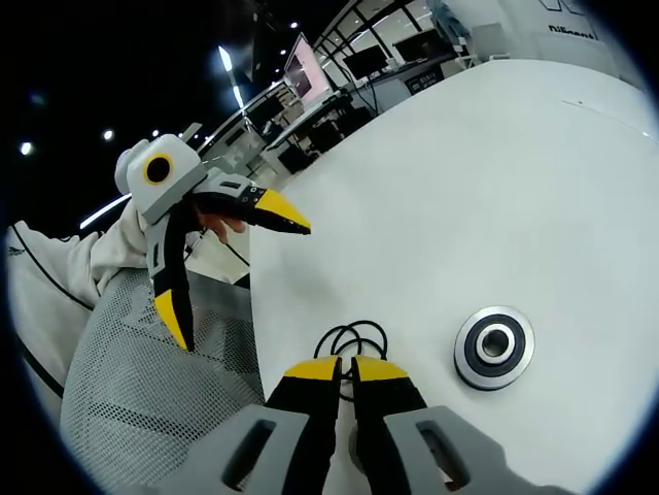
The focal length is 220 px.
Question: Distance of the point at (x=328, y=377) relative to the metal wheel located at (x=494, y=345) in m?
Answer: 0.078

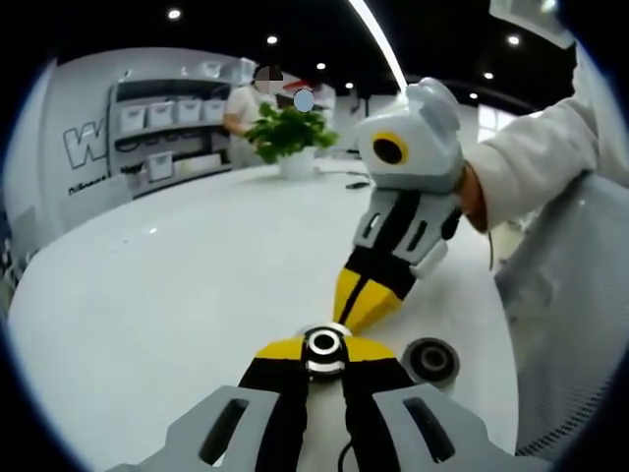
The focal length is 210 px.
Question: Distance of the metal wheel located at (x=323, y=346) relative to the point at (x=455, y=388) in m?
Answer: 0.102

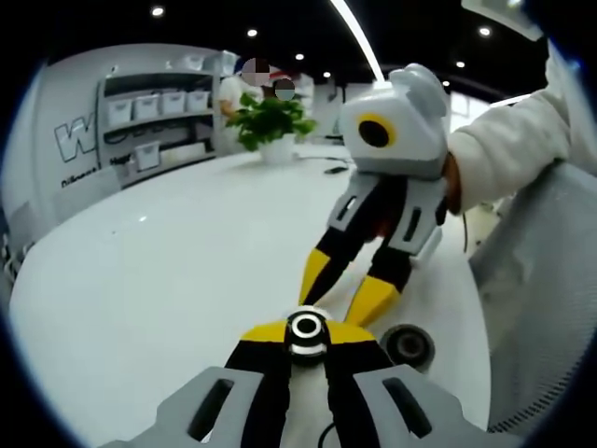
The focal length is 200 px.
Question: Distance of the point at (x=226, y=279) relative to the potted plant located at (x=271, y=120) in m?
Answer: 0.639

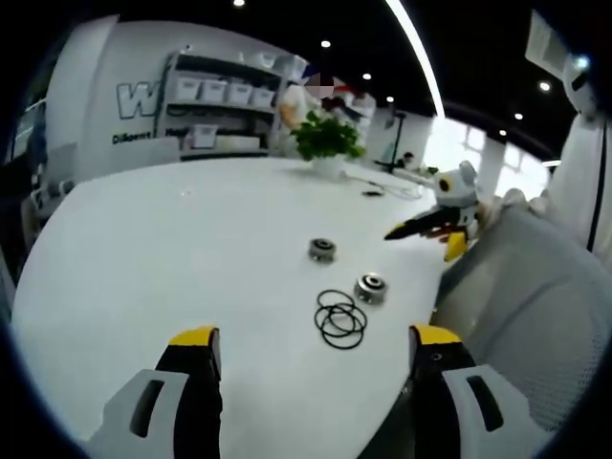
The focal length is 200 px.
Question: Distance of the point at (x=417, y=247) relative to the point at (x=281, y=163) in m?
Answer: 0.931

